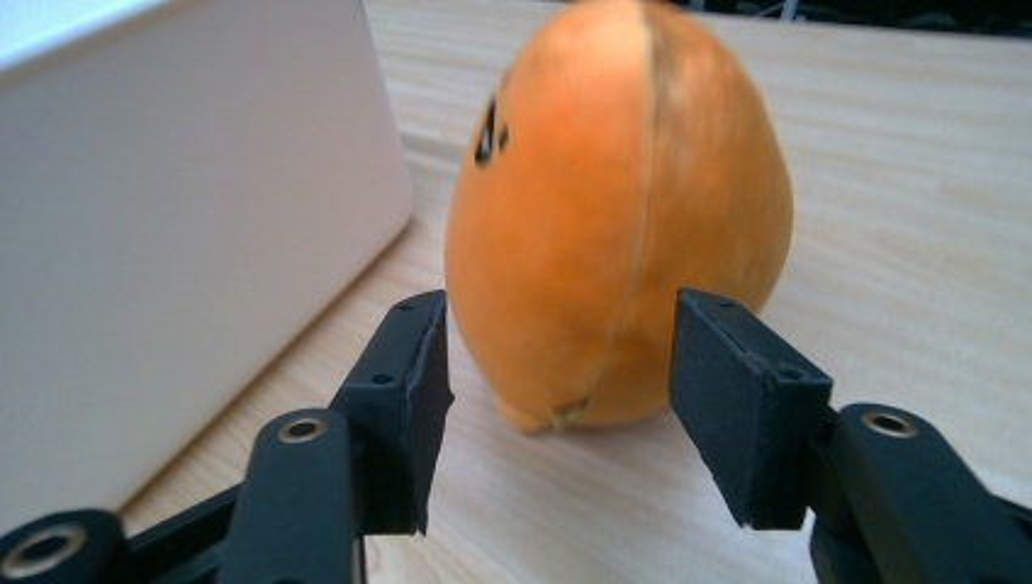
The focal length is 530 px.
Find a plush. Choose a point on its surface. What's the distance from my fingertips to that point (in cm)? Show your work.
Where the fingertips would meet: pixel (557, 322), depth ≈ 11.2 cm
Plush: pixel (621, 203), depth ≈ 13.0 cm
Ahead = object depth − fingertip depth = 13.0 − 11.2 = 1.8 cm
Right of the fingertips ≈ 1.7 cm
Down from the fingertips ≈ -2.8 cm
Straight-line distance = √(ahead² + right² + down²) = √(1.8² + 1.7² + (-2.8)²) = 3.7 cm
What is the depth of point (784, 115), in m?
0.34
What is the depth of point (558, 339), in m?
0.15
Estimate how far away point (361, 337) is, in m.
0.26
